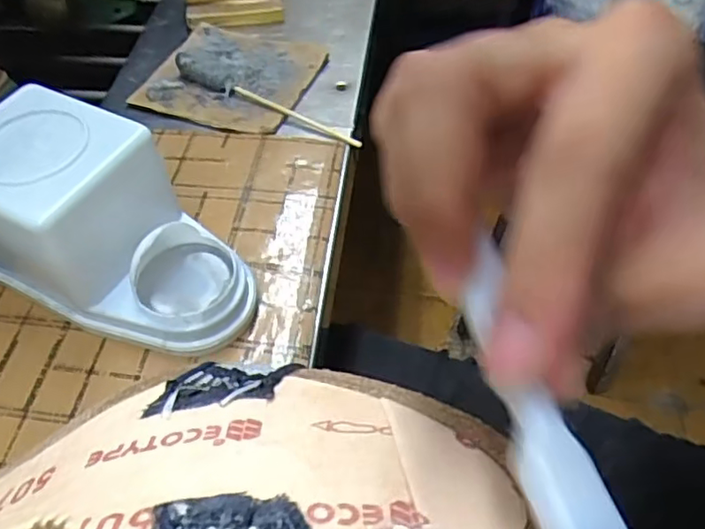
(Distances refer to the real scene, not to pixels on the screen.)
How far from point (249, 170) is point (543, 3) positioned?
1.491 meters

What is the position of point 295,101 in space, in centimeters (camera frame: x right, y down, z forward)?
(-5.2, -14.7, 55.2)

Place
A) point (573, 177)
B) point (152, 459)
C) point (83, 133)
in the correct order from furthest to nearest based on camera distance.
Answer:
1. point (83, 133)
2. point (152, 459)
3. point (573, 177)

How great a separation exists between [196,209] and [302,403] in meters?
0.328

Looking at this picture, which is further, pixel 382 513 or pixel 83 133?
pixel 83 133

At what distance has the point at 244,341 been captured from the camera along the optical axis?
0.384 metres

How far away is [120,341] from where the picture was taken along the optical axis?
0.382 meters

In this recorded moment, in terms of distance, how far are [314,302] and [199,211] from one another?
125 mm

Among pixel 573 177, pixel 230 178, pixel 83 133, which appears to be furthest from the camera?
pixel 230 178

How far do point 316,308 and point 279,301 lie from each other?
0.025 meters

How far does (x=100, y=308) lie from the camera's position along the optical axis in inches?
14.44

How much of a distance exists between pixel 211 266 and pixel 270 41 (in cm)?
31.2

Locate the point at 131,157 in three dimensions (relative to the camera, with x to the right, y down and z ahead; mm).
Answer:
(-131, -63, 356)

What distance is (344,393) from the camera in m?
0.171

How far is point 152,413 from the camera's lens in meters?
0.166

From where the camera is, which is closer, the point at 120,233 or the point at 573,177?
the point at 573,177

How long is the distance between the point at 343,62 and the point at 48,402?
1.327ft

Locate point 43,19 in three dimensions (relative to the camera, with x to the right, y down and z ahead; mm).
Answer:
(-368, -292, 717)

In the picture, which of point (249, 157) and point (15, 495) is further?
point (249, 157)

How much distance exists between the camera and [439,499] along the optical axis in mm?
130

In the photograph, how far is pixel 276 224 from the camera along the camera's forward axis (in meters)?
0.449

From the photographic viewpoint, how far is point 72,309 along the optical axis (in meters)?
0.377

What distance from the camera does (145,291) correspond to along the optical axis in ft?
1.247
